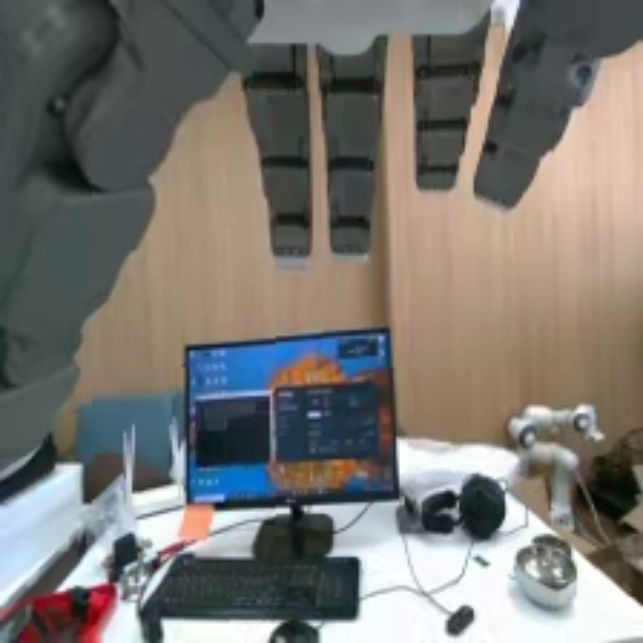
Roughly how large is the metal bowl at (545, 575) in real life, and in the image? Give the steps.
Physical size: about 10.4 cm
Edges: (518, 575), (575, 575)
Apparent size = 575 - 518 = 57 px
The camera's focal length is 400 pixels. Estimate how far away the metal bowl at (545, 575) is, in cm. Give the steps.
Depth = focal length * physical size / apparent size = 400 * 10.4 / 57 = 73.0 cm
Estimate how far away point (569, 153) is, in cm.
281.3
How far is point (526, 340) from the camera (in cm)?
273.3
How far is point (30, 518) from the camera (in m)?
0.99
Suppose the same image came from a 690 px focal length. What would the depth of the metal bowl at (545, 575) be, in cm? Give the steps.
Depth = focal length * physical size / apparent size = 690 * 10.4 / 57 = 125.9 cm
